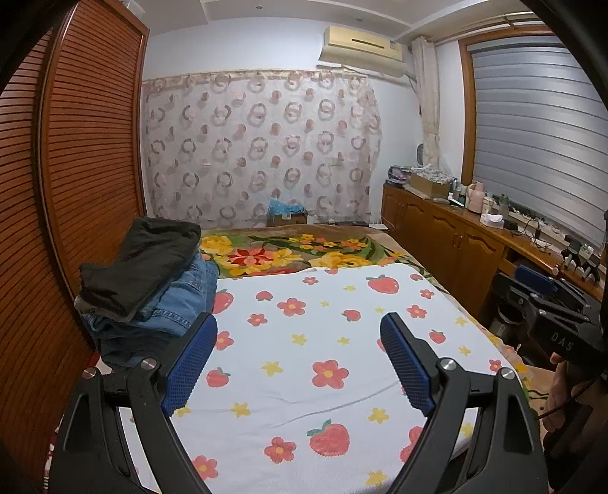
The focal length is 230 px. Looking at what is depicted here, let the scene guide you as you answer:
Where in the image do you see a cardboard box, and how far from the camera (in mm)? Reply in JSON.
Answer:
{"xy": [287, 212], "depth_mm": 2028}

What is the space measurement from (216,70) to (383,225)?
7.223 feet

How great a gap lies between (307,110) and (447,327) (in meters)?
2.061

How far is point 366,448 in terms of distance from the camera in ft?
0.636

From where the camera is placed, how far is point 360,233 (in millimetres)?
1569

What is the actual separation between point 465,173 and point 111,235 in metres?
2.406

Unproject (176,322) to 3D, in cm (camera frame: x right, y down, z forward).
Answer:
(-14.6, 7.8, 25.1)

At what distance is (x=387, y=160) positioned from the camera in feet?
6.883

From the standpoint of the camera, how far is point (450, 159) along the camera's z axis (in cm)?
166.1

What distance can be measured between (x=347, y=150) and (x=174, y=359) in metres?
2.263

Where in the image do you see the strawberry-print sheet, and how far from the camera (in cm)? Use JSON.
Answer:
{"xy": [323, 361], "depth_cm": 31.9}

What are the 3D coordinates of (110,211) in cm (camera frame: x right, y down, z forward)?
(-81.3, -20.2, 77.4)

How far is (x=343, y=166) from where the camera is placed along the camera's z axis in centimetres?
207.5

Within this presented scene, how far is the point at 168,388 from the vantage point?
0.061 meters

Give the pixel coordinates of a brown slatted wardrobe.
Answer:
(76,170)

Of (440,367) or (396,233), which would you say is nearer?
(440,367)

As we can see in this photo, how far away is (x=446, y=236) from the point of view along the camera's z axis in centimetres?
144.3

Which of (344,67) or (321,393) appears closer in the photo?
(321,393)

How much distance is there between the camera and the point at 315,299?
45.6 centimetres

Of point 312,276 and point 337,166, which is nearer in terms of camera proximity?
point 312,276
